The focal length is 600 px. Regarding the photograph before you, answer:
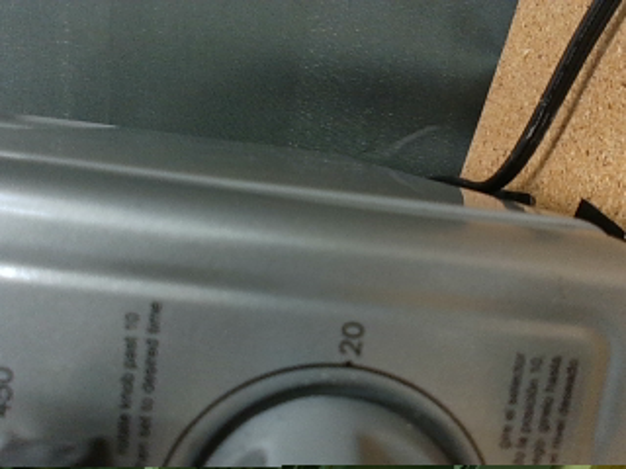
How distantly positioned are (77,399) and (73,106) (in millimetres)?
279

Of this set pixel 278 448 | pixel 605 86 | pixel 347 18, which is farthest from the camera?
pixel 347 18

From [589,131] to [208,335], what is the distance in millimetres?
196

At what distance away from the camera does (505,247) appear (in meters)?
0.074

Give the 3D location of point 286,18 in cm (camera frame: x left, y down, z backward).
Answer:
(1.8, -10.9, -30.3)

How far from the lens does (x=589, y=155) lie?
0.222 m

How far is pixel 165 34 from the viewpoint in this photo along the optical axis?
0.997 feet

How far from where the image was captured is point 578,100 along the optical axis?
23.2 centimetres

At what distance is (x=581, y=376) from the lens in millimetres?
75

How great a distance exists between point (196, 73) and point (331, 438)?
0.898ft

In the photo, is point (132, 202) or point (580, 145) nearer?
point (132, 202)

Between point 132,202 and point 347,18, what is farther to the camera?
point 347,18

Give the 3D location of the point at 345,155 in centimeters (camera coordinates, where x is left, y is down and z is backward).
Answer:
(-1.3, -4.4, -33.9)

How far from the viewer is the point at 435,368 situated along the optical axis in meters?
0.073

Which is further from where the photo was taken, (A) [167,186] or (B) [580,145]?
(B) [580,145]

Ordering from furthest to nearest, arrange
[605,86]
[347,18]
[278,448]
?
[347,18] → [605,86] → [278,448]

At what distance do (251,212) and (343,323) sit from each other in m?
0.017

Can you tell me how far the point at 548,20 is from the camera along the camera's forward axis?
261 mm

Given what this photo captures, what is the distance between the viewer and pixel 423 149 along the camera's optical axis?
0.340m

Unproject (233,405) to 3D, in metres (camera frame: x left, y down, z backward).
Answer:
(0.011, 0.021, -0.073)

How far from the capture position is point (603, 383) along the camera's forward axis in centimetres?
7.6

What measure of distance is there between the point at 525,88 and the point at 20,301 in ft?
0.836
